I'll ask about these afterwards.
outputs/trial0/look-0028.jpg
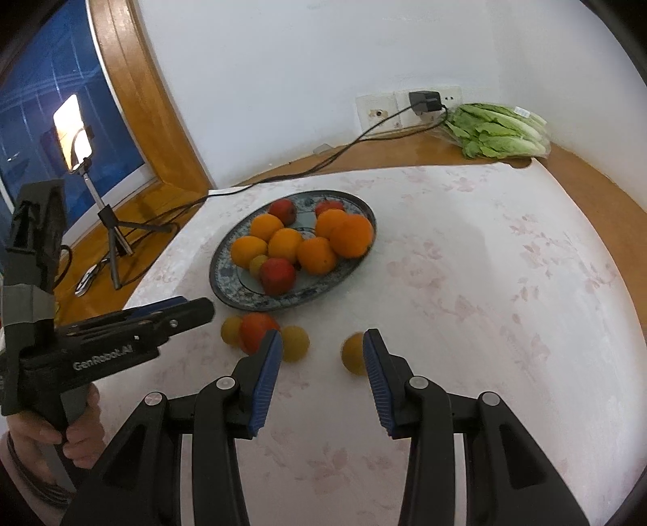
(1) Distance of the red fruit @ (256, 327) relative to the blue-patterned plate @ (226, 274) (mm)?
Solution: The distance is about 101mm.
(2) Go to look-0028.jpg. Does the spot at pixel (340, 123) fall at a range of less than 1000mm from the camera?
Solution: yes
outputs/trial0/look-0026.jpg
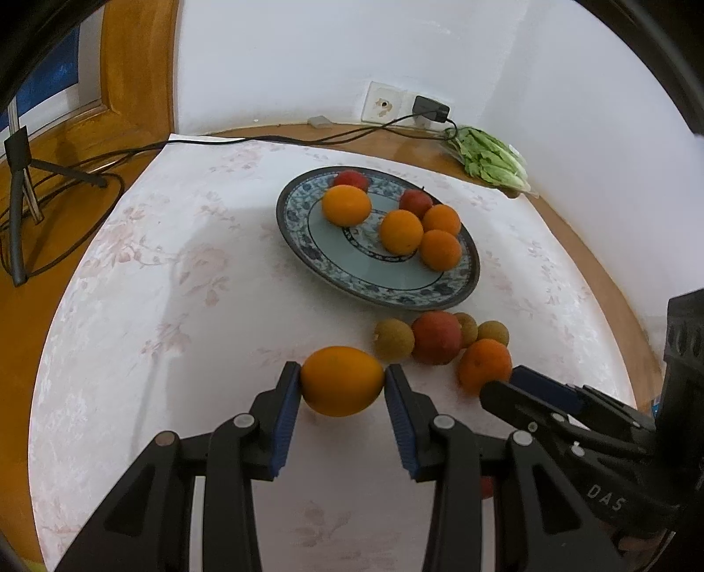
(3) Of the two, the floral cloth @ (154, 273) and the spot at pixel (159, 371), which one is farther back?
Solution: It's the floral cloth @ (154, 273).
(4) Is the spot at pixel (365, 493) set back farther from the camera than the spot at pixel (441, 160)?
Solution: no
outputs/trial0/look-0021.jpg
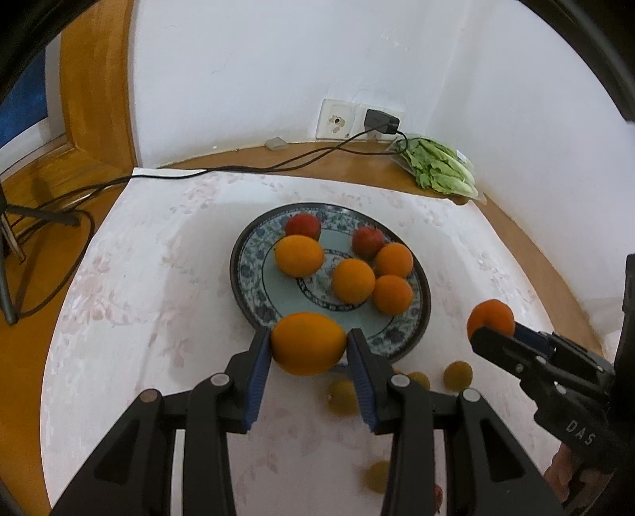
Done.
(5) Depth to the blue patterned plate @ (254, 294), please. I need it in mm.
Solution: I'd estimate 178mm.
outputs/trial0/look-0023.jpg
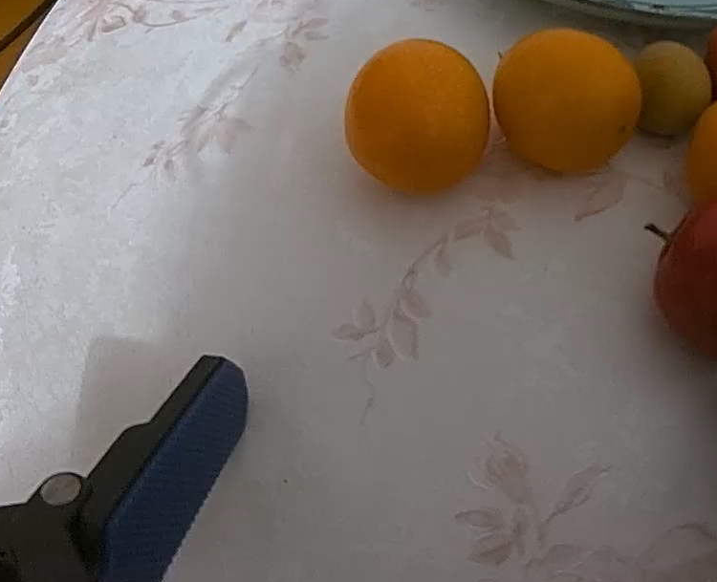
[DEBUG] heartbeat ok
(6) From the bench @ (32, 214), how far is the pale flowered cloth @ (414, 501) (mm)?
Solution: 136mm or so.
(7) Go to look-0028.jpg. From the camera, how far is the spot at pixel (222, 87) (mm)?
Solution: 336mm, roughly.
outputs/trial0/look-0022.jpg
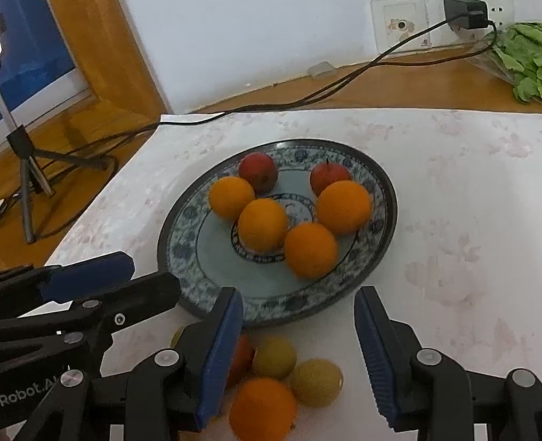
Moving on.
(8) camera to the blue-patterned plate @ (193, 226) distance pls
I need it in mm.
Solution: That's 261mm.
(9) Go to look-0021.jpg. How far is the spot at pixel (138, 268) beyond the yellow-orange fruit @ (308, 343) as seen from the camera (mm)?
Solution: Around 74mm deeper.
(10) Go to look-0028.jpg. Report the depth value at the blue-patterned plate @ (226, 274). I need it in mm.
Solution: Estimated at 243mm.
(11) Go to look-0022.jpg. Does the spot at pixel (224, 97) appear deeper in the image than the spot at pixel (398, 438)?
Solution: yes
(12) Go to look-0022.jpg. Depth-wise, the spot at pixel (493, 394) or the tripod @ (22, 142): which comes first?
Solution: The spot at pixel (493, 394) is the nearer one.
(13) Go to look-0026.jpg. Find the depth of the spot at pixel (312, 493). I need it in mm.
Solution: The depth is 105mm.
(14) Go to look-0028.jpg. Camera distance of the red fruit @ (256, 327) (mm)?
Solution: About 165mm.
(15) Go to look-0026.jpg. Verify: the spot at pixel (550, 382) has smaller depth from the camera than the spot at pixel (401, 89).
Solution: yes
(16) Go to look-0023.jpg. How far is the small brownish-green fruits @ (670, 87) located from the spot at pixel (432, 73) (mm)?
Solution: Roughly 59mm.
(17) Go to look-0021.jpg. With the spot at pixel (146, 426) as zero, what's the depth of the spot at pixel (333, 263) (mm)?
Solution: The spot at pixel (333, 263) is farther by 172mm.
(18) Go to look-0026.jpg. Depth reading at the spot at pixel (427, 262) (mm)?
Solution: About 201mm.
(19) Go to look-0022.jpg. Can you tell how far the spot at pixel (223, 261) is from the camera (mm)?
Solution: Approximately 231mm.
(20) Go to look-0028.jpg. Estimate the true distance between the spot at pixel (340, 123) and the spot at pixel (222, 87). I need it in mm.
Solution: That's roughly 247mm.
